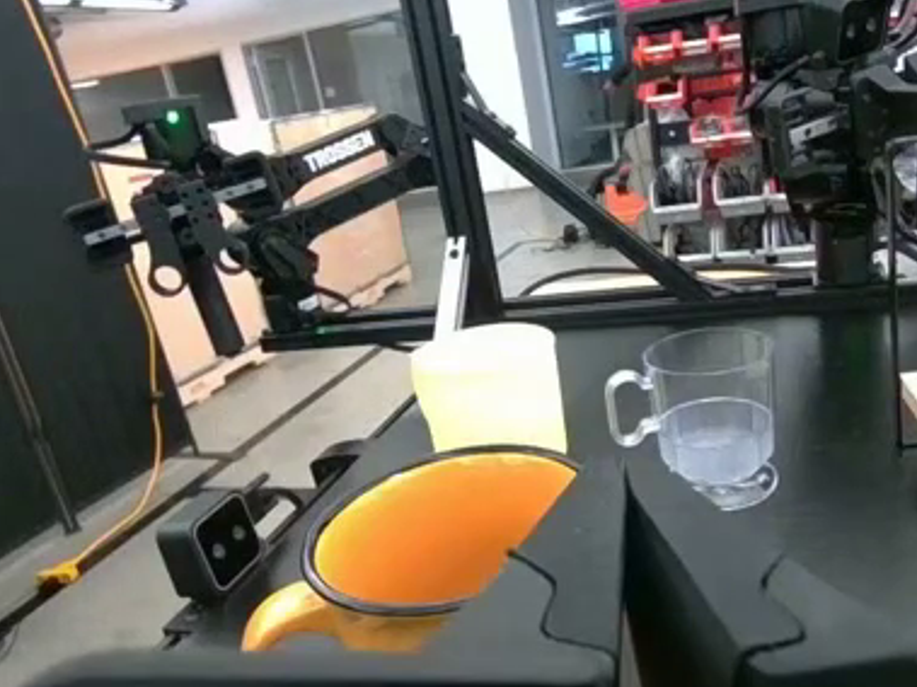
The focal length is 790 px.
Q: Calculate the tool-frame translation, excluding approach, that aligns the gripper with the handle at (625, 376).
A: right 0.035 metres / down 0.108 metres
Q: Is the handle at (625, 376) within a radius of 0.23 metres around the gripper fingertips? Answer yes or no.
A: no
